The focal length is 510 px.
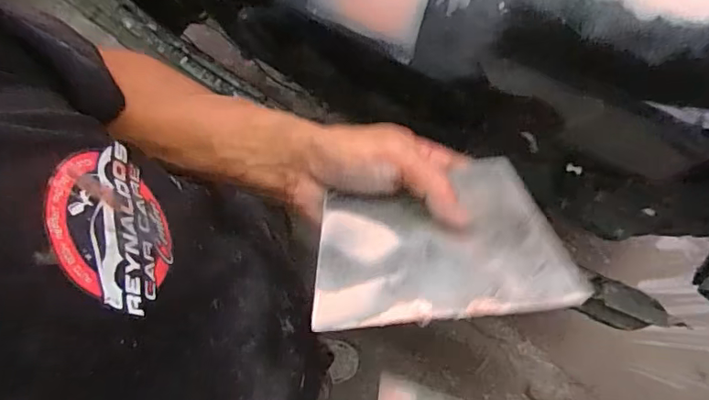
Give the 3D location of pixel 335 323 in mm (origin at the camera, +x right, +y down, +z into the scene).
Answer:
(-9, 62, 258)

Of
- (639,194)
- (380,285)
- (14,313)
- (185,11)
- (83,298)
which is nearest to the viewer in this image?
(14,313)

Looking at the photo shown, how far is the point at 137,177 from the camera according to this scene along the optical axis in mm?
281

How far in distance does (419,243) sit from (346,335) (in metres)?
1.09

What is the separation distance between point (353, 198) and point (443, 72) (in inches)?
8.23

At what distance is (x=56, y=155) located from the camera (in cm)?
23.5

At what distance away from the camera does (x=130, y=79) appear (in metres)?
0.38

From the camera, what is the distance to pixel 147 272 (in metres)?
0.26

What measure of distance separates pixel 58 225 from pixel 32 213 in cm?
1.2

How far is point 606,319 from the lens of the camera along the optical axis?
28.76 inches

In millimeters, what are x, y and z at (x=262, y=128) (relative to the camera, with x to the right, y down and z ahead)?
(-61, -47, 339)

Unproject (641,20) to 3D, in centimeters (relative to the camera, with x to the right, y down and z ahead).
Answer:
(22.9, -14.3, 41.0)

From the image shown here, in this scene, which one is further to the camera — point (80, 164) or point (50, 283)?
point (80, 164)

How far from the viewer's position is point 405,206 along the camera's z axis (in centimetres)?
31.3

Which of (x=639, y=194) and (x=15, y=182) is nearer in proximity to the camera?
(x=15, y=182)

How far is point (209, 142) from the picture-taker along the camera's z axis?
35.3cm

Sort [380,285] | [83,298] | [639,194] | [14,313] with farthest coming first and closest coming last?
[639,194] > [380,285] > [83,298] > [14,313]

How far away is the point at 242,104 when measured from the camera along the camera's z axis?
1.168 feet

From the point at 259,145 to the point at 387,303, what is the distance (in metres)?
0.14

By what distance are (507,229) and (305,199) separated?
0.12 m

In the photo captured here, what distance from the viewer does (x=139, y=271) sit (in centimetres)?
25.6

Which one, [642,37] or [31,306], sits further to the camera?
[642,37]

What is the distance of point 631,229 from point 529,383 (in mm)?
648
